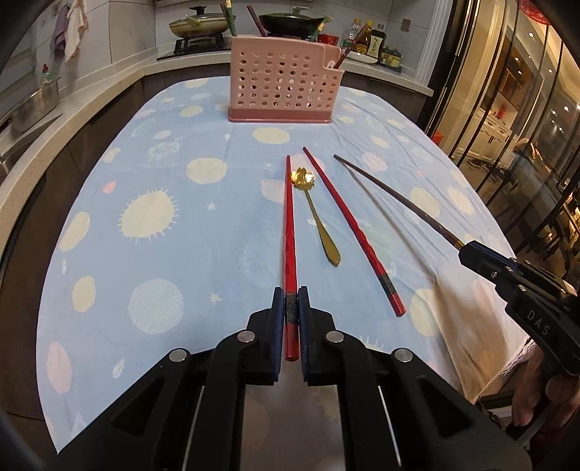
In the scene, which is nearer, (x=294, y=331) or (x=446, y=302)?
(x=294, y=331)

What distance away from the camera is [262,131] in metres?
0.309

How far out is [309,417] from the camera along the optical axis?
11.0cm

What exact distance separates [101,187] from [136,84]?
2.062ft

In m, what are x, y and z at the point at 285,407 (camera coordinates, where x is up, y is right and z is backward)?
(-0.113, -0.003, -0.114)

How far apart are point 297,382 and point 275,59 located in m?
0.375

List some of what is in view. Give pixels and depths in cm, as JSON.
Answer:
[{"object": "blue tablecloth", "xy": [145, 181], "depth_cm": 21.6}, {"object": "gold spoon", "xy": [319, 221], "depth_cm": 21.4}, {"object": "pink perforated utensil holder", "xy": [285, 87], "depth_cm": 29.1}, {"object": "red chopstick", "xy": [289, 225], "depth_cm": 20.2}]

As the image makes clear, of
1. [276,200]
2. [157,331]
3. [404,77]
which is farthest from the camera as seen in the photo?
[404,77]

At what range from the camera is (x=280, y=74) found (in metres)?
0.271

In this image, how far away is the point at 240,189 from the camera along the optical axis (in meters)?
0.226

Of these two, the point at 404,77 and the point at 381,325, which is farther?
the point at 404,77

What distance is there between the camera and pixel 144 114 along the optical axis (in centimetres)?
33.1

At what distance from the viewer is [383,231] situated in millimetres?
219

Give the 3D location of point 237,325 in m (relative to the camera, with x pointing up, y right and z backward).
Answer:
(-0.064, -0.037, -0.145)

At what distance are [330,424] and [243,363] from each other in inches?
4.10

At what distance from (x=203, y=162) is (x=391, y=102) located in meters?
1.013

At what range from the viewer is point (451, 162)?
38.0 cm

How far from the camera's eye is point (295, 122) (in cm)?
34.3
